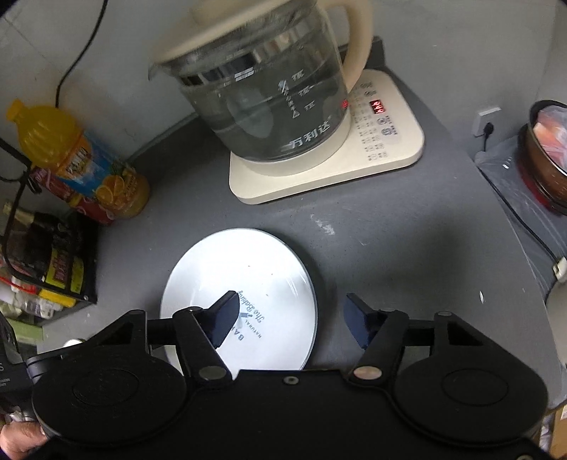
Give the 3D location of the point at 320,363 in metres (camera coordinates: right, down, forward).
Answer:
(0.026, 0.113, 0.212)

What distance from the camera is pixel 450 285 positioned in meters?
0.197

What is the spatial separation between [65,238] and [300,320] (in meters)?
0.434

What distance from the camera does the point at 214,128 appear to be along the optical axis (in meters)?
0.225

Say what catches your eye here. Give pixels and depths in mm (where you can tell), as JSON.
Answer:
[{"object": "white plate", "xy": [247, 262], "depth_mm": 258}, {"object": "glass kettle", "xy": [269, 95]}, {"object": "brown bowl", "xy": [546, 159]}, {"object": "orange juice bottle", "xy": [78, 159], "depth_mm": 254}]

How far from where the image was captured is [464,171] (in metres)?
0.224

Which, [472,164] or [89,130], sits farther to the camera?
[89,130]

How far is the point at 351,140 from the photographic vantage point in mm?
256

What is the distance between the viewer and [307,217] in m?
0.268

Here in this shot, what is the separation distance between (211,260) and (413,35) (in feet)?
1.432

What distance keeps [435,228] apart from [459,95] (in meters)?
0.411

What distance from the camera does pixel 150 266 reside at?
324mm

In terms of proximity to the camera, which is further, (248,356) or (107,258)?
(107,258)

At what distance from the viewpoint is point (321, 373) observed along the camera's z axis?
0.058 m

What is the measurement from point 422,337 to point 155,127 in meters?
0.423

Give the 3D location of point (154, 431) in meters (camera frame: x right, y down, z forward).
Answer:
(-0.026, 0.037, 0.034)

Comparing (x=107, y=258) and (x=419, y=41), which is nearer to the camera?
(x=419, y=41)

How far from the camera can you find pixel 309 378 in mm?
56
